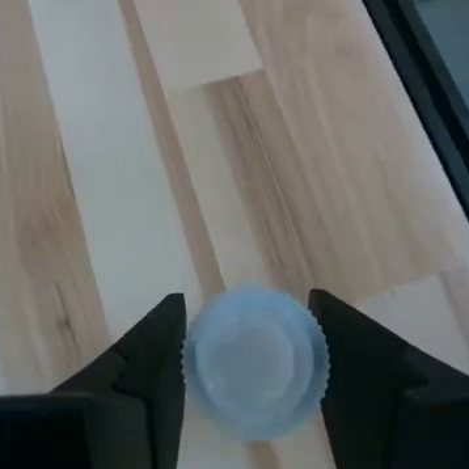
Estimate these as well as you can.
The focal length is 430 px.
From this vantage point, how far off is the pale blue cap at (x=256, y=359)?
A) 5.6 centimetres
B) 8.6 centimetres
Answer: B) 8.6 centimetres
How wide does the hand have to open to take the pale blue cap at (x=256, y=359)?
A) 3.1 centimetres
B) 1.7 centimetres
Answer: A) 3.1 centimetres
